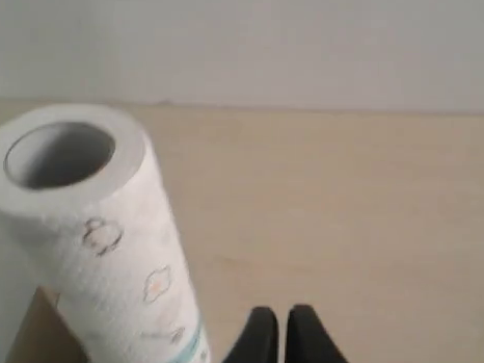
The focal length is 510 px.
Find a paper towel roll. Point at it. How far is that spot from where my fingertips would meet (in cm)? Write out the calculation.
Where the fingertips would meet: at (283, 341), depth ~ 12.0 cm
Paper towel roll: at (66, 175), depth ~ 27.8 cm
Forward = object depth - fingertip depth = 27.8 - 12.0 = 15.8 cm
Right of the fingertips ~ -11.8 cm
Down from the fingertips ~ -4.8 cm
Straight-line distance = sqrt(forward**2 + right**2 + down**2) = sqrt(15.8**2 + (-11.8)**2 + (-4.8)**2) = 20.3 cm
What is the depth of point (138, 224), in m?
0.255
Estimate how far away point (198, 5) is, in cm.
55.6
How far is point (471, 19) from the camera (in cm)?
54.8
